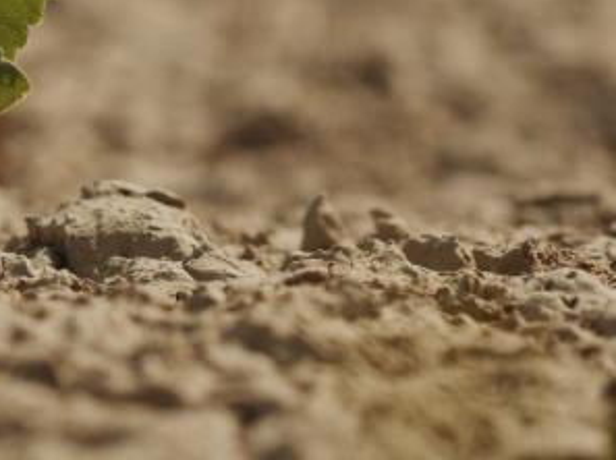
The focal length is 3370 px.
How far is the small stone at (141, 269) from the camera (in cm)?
70.4
